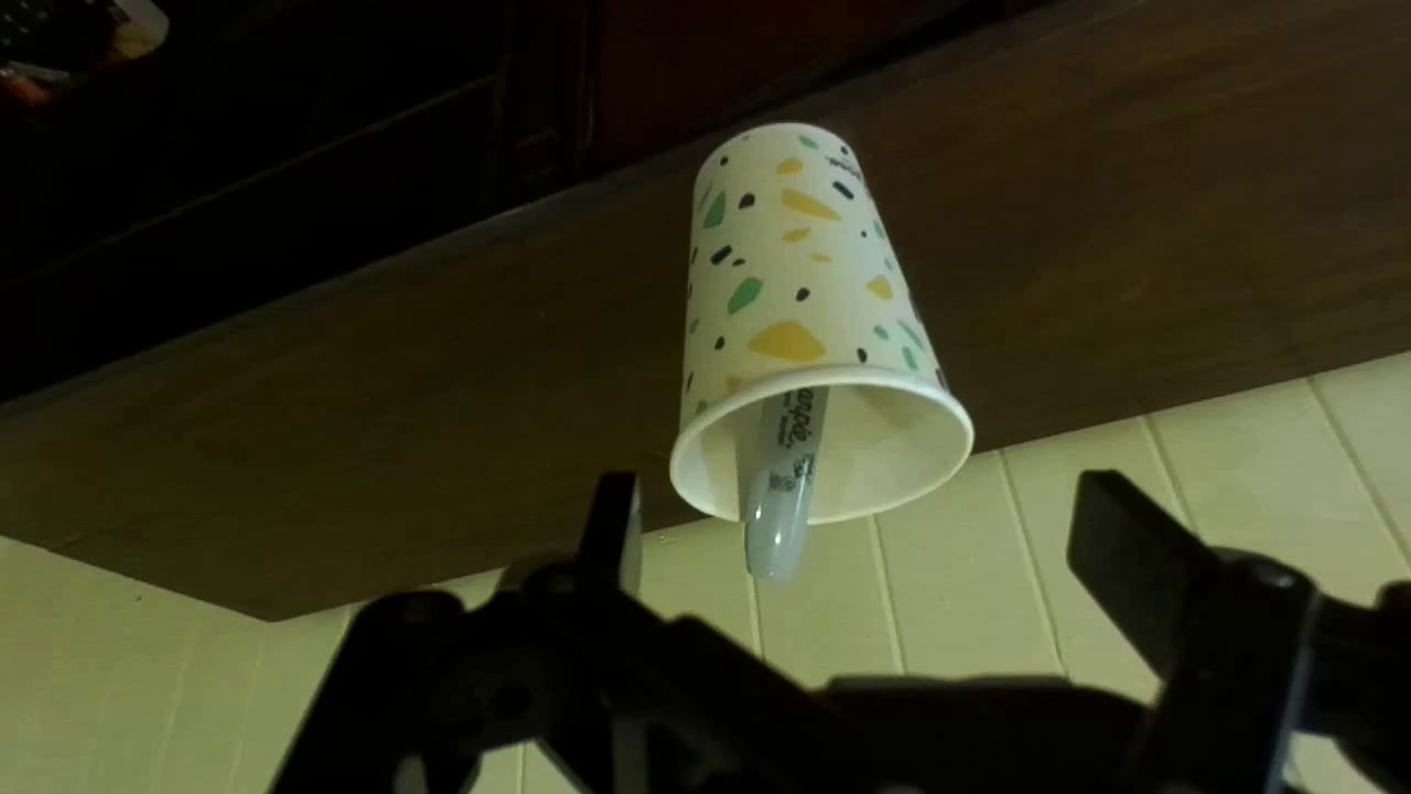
1. Camera-to-cup range?
222 mm
2. Hey, how wide's the cup?
71 mm
3. The cup, length end to end?
128 mm
4. how far apart the grey sharpie at (777, 518) and the cup at (805, 265)
80 mm
